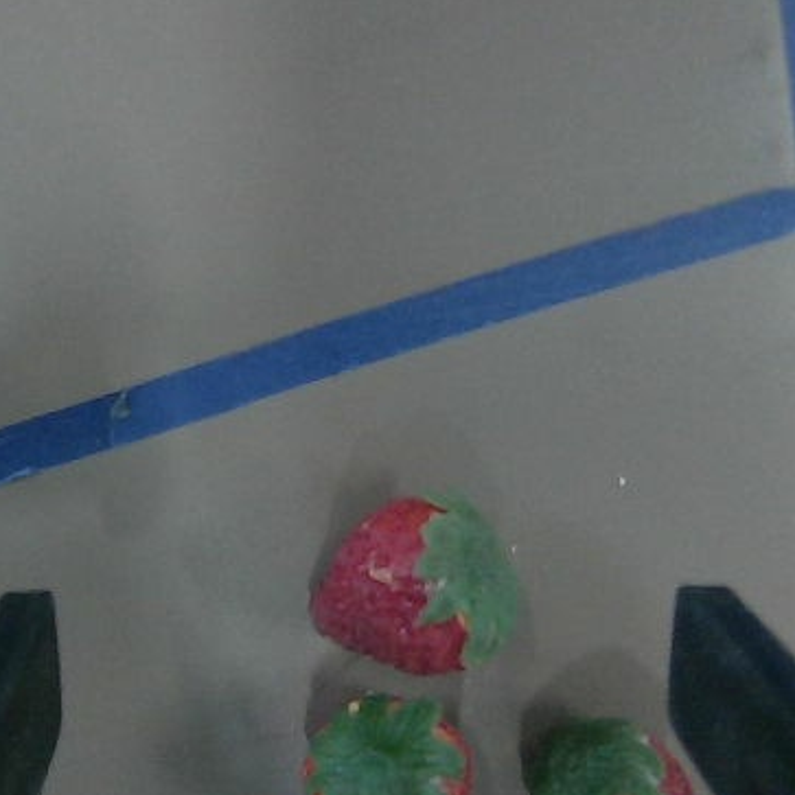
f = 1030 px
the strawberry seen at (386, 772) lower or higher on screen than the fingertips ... Lower.
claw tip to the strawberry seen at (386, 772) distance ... 3.9 centimeters.
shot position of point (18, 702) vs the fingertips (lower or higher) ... Lower.
